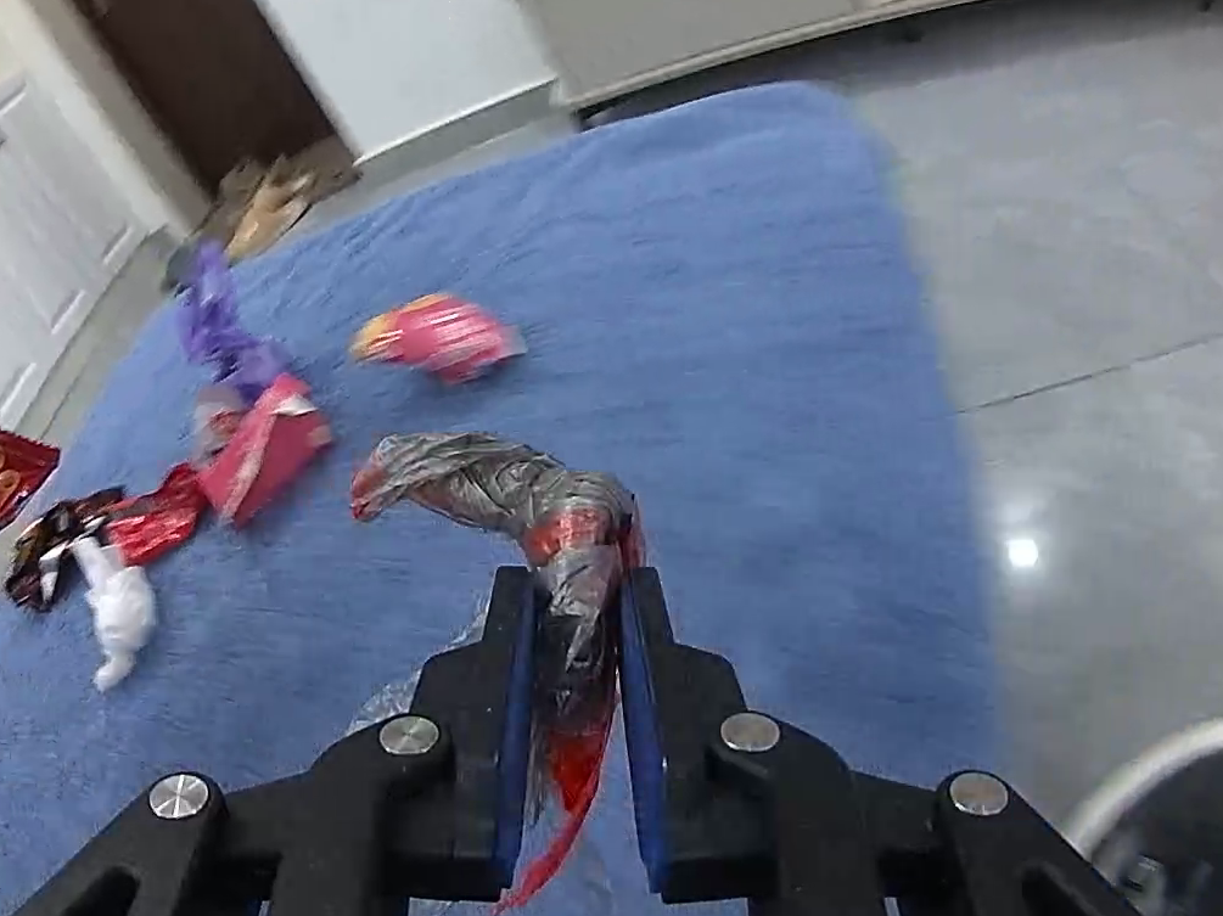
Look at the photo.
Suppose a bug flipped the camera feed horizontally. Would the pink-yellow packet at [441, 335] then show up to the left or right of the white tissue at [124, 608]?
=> left
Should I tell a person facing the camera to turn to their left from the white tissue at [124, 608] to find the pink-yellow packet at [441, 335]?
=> yes
